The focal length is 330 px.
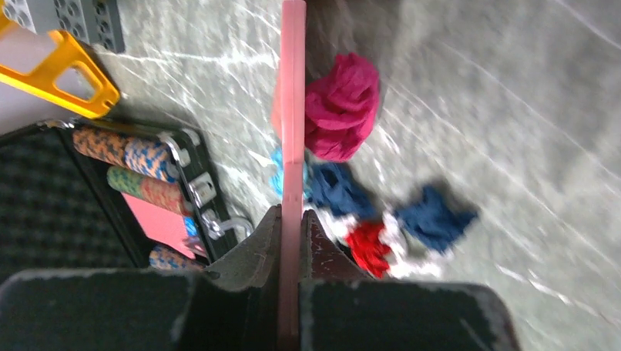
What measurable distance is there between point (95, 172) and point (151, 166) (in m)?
0.166

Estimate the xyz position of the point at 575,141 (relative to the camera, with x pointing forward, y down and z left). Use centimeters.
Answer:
(16.4, -1.7, -13.2)

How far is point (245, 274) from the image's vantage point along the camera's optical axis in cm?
7.9

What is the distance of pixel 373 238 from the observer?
0.248m

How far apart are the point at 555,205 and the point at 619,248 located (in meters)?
0.038

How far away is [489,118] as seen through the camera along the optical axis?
0.180 m

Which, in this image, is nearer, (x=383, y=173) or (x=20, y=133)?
(x=383, y=173)

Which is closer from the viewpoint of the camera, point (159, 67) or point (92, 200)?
point (159, 67)

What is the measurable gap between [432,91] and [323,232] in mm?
120

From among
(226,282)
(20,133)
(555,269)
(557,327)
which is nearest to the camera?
(226,282)

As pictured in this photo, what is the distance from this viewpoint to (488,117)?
7.08 inches

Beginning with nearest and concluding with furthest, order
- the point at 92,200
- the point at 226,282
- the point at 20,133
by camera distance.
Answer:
the point at 226,282 → the point at 20,133 → the point at 92,200

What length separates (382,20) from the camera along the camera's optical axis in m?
0.183

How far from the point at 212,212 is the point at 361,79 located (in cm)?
22.4

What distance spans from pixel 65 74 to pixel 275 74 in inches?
10.01

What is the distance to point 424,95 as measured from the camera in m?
0.192

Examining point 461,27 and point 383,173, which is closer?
point 461,27

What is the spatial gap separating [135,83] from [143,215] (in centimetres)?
19.1

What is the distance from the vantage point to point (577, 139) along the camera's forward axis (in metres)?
0.163

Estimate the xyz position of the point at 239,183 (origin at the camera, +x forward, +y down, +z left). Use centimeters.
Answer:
(34.1, 0.8, 7.3)

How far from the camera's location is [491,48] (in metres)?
0.162

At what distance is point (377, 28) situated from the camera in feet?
0.613

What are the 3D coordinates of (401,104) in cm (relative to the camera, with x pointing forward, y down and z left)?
(20.3, -4.3, -5.5)
